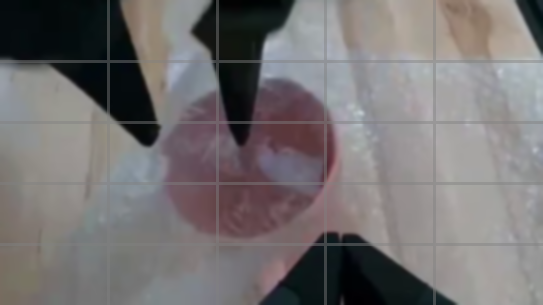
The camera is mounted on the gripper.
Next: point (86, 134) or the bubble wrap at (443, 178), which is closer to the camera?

The bubble wrap at (443, 178), I think.

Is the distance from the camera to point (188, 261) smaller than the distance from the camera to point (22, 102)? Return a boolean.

true

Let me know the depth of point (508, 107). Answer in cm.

I'd estimate 28.2 cm.

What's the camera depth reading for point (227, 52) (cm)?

16.2 cm.

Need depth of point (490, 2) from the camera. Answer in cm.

The camera is 32.7 cm from point (490, 2).

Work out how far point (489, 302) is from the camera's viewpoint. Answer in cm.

It's roughly 22.8 cm from the lens.

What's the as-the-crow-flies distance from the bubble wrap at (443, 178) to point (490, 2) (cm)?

It's about 16.4 cm.

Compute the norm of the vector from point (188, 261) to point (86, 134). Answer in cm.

I get 15.3 cm.

